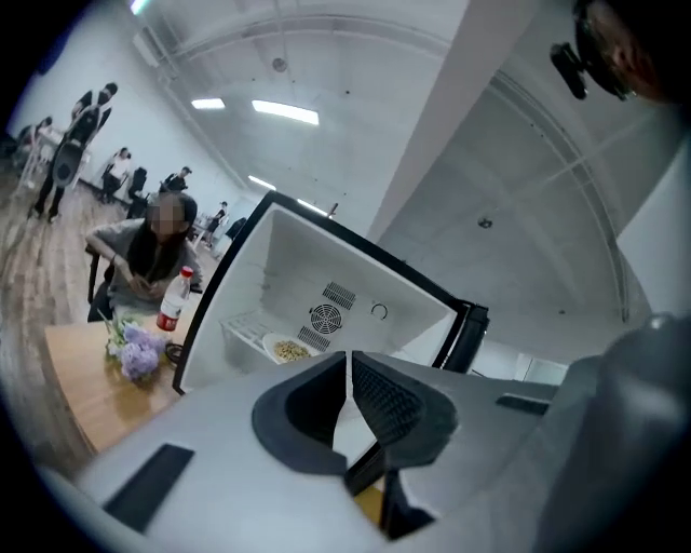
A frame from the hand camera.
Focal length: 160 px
[INFO] depth at the surface at column 314, row 235 (metres): 0.26
[INFO] shallower of the surface at column 363, row 136 and the surface at column 421, row 130: surface at column 421, row 130
[INFO] spatial distance the surface at column 406, row 127 to the surface at column 363, row 136 (metres): 0.81
[INFO] d(the surface at column 315, row 137, the surface at column 424, row 184) (metres): 2.38
